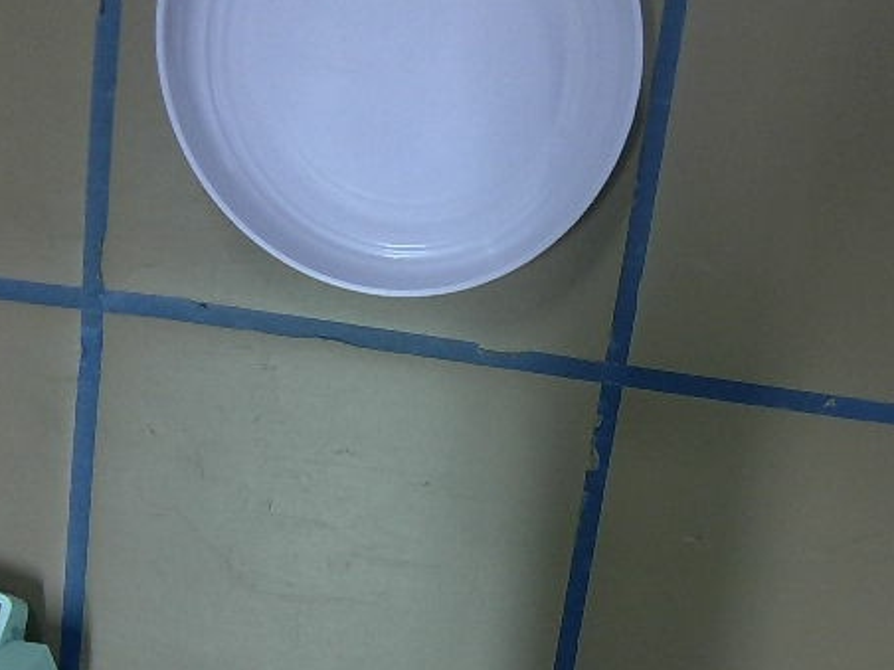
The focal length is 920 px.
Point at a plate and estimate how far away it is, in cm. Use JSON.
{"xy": [404, 135], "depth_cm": 40.3}
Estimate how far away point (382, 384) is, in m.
0.429
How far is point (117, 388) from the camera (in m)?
0.429
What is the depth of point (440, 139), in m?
0.403
